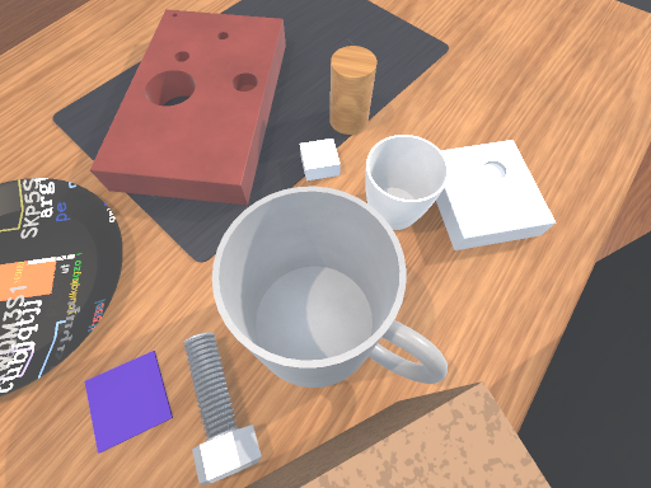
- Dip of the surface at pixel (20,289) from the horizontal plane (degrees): 0
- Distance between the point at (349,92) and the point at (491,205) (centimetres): 14
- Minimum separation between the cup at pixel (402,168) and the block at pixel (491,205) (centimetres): 1
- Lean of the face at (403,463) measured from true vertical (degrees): 90
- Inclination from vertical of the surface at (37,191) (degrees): 67
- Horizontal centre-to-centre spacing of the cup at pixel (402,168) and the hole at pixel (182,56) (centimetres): 23
